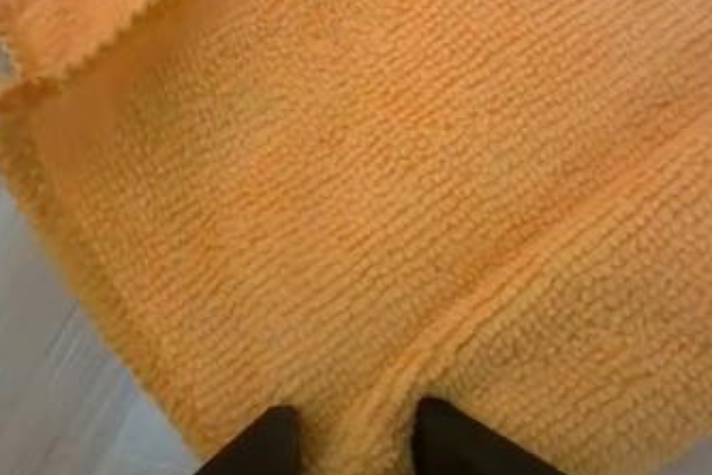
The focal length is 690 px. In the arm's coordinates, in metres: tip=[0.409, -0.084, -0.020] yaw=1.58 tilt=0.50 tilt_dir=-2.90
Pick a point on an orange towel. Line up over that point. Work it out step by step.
Orange towel: pixel (353, 405)
Where the gripper would land: (354, 434)
Offset right in the image ≈ 0.000 m
Offset up in the image ≈ 0.004 m
Image right, in the arm's axes = (cos(yaw), sin(yaw)) = (cos(1.58), sin(1.58)) = (-0.009, 1.000)
Image up, in the arm's axes = (-sin(yaw), cos(yaw)) = (-1.000, -0.009)
Move = offset right × image right + offset up × image up = 0.000 × (-0.009, 1.000) + 0.004 × (-1.000, -0.009) = (-0.004, 0.000) m
Target = tip + move = (0.409, -0.084) + (-0.004, 0.000) = (0.405, -0.084) m
Length of the move = √((-0.004)² + 0.000²) = 0.004 m
Already lined up (within 0.02 m)? 0.004 < 0.02, so yes
